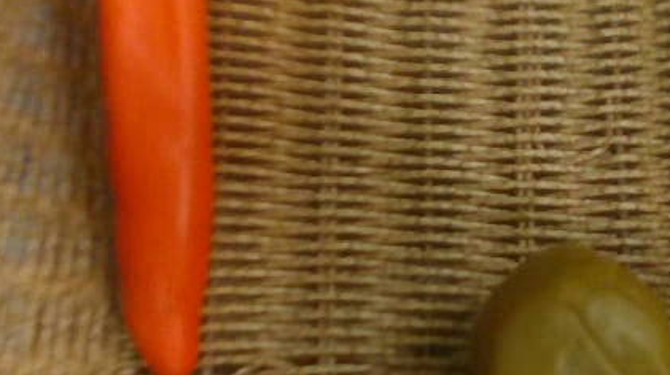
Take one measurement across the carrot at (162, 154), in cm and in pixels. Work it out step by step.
Actual size ≈ 2.5 cm
Opposite edges: (111, 156), (213, 153)
Size in pixels = √((213 − 111)² + (156 − 153)²) = 102 px
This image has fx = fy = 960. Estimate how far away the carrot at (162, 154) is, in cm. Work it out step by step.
Depth = focal length × actual size ÷ size in pixels = 960 × 2.5 ÷ 102 = 23.5 cm
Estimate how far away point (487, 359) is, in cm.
23.7
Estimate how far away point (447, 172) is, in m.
0.27
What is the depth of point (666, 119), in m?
0.28
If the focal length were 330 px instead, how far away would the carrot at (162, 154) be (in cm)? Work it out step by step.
Depth = focal length × actual size ÷ size in pixels = 330 × 2.5 ÷ 102 = 8.1 cm
